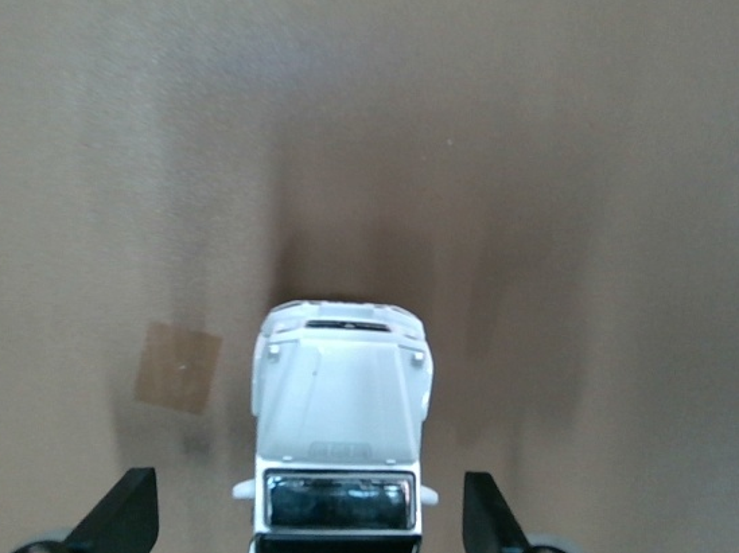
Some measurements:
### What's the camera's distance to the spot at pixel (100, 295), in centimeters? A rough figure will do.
16

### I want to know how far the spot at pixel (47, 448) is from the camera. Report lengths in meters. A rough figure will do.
0.17

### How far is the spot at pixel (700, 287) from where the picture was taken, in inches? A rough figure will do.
7

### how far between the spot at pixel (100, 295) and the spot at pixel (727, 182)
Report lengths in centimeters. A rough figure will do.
20

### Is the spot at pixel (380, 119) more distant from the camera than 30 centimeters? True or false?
False

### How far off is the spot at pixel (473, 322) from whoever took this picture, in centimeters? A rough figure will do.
17

